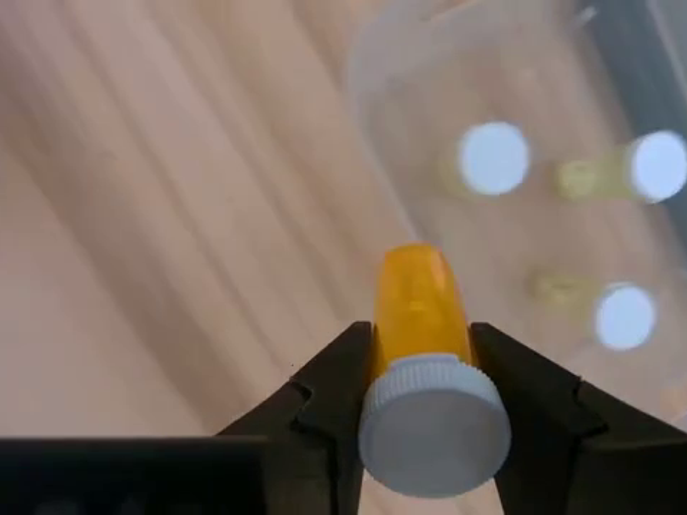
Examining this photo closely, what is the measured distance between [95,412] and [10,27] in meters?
0.18

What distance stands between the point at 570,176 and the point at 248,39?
0.579 feet

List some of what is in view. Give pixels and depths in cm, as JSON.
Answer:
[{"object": "small amber medicine bottle", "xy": [418, 299], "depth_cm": 10.3}]

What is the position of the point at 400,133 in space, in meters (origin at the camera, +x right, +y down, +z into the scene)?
(0.029, -0.062, 0.232)

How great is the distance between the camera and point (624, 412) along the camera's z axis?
61mm

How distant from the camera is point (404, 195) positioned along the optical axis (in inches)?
9.28

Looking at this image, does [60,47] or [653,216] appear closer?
[60,47]

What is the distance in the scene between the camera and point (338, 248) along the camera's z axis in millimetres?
237

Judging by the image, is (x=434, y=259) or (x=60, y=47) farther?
(x=60, y=47)

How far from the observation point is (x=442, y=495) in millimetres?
80

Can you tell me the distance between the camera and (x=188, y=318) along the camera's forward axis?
0.24 meters

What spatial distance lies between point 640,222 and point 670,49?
9.5 centimetres

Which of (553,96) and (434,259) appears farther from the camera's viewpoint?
(553,96)

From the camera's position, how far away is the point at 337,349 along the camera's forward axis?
89 mm

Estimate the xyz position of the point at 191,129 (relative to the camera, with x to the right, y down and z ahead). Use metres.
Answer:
(-0.071, -0.061, 0.227)

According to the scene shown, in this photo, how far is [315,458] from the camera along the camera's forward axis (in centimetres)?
5.2

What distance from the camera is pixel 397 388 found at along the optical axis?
0.07 meters

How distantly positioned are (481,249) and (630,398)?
5.03 inches
